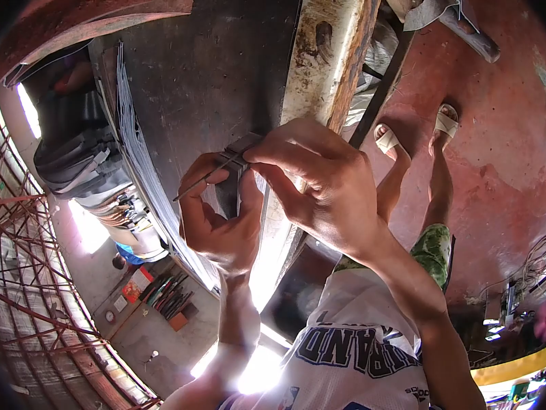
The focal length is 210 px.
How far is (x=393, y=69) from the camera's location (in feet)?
1.334

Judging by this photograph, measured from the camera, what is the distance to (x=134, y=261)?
7.003 ft

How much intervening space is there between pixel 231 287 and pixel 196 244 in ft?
0.307

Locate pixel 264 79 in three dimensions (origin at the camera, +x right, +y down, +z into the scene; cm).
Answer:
(-0.8, -11.0, 16.2)

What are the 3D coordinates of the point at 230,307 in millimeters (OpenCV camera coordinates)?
(-60, 143, 266)

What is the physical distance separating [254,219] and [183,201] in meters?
0.067

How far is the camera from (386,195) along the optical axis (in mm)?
689

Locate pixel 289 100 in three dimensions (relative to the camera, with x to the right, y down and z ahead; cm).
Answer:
(1.4, -9.0, 16.5)

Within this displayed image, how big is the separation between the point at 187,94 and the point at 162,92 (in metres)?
0.072

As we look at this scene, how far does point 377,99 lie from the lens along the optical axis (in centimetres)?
43.8

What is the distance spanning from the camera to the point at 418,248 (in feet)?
1.527

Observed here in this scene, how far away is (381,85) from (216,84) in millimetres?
452

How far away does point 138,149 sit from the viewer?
416mm

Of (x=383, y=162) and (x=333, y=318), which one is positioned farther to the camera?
(x=383, y=162)

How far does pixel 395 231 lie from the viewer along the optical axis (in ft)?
4.048

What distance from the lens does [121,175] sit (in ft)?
2.491

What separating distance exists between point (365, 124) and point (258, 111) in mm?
385

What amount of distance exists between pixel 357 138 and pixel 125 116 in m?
0.548

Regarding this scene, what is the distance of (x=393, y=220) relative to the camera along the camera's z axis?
1.205m
